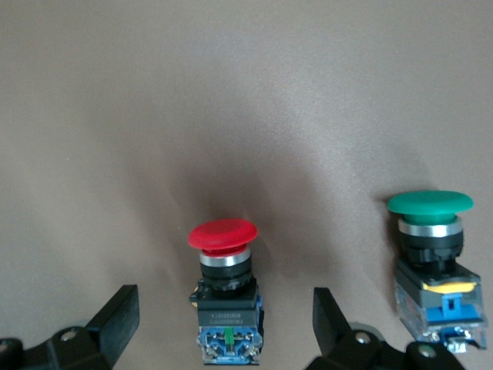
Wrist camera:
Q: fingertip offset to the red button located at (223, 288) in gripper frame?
Move 0.002 m to the left, 0.005 m up and 0.003 m back.
